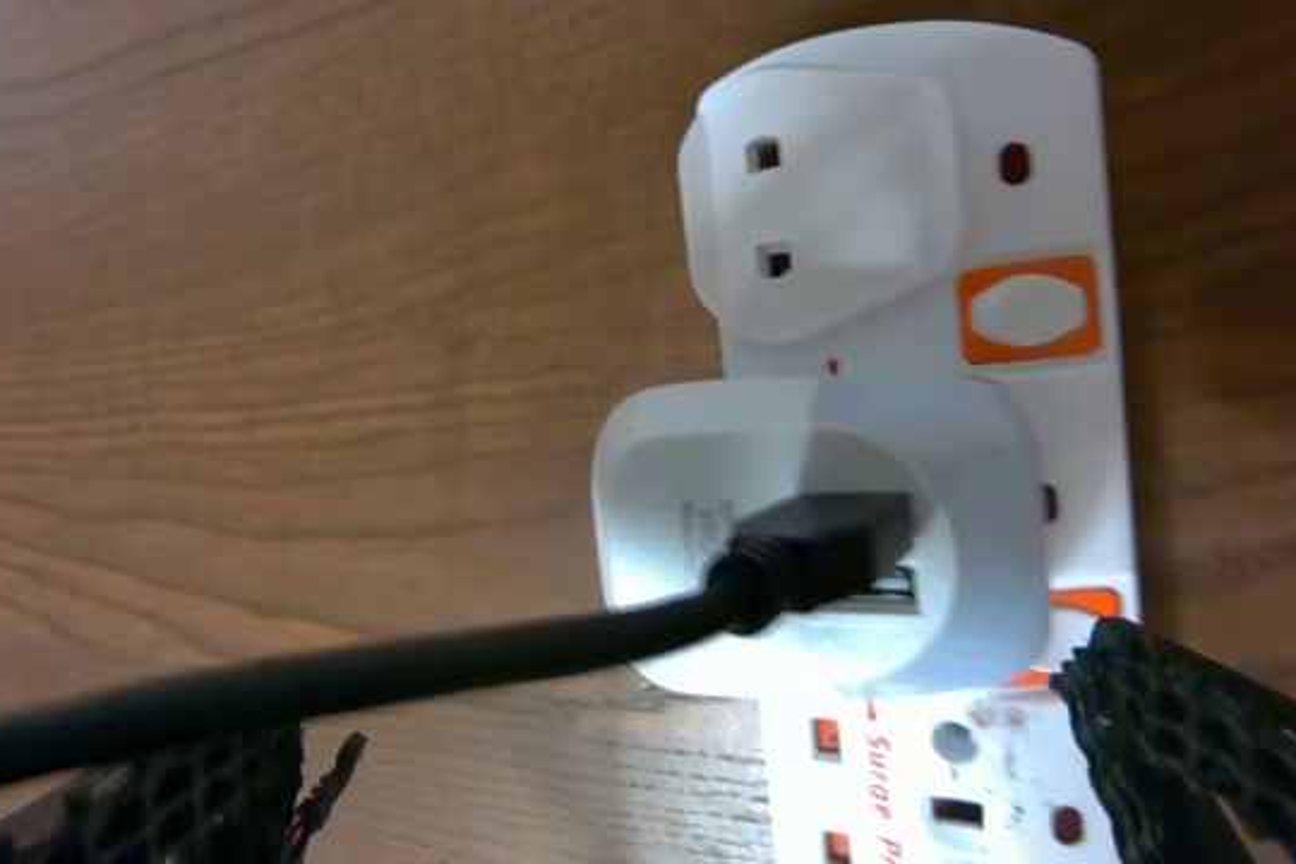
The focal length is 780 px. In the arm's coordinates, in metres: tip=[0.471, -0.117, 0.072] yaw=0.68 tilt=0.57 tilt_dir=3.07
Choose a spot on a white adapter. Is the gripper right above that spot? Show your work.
White adapter: at (716, 447)
Spot straight below the gripper: (731, 649)
Error right in the image ~ -0.002 m
Error up in the image ~ 0.031 m
Image right, in the arm's axes = (cos(yaw), sin(yaw)) = (cos(0.68), sin(0.68)) = (0.778, 0.629)
Image up, in the arm's axes = (-sin(yaw), cos(yaw)) = (-0.629, 0.778)
Move = error right * image right + error up * image up = -0.002 * (0.778, 0.629) + 0.031 * (-0.629, 0.778) = (-0.021, 0.023) m
Goal = tip + move = (0.471, -0.117) + (-0.021, 0.023) = (0.450, -0.094) m
Distance to move = sqrt((-0.021)**2 + 0.023**2) = 0.031 m
Lined up (within 0.02 m)? 0.031 >= 0.02, so no
